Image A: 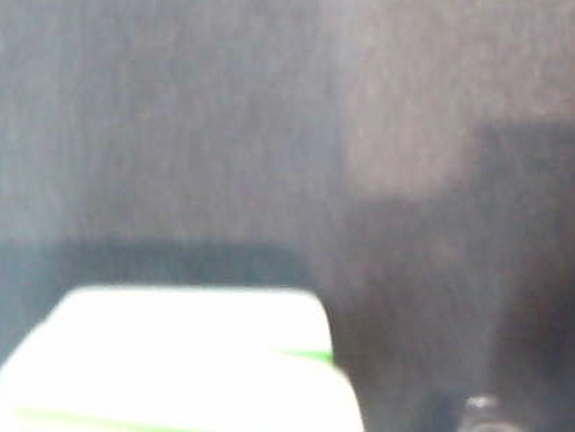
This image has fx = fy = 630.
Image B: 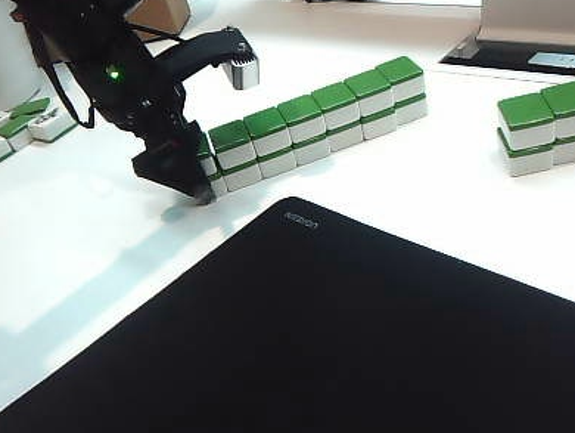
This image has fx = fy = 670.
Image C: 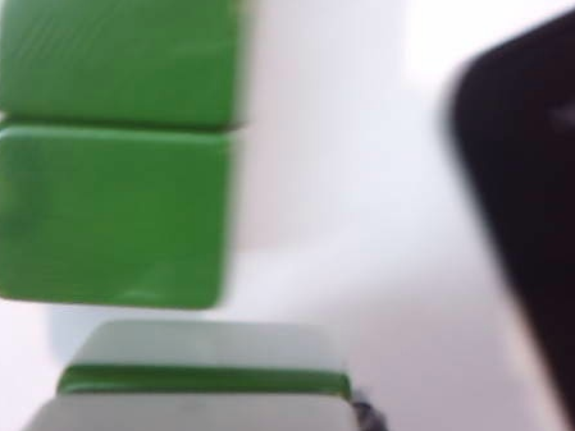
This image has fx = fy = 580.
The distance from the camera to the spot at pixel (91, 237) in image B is 60 cm.
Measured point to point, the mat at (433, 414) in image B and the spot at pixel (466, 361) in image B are 4 cm apart.
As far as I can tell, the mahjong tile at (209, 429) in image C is 8 cm from the camera.
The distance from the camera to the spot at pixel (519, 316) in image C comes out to 15 cm.
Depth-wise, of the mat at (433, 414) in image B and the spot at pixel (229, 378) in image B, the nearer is the mat at (433, 414) in image B.
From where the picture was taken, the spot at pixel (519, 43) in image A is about 10 cm away.
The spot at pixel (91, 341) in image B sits 49 cm from the camera.
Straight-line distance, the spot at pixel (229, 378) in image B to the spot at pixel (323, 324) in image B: 7 cm.
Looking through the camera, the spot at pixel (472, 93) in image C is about 14 cm away.
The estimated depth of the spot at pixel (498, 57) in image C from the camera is 13 cm.
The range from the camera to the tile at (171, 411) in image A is 8 cm.
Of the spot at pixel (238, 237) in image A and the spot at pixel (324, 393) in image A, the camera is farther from the spot at pixel (238, 237) in image A.
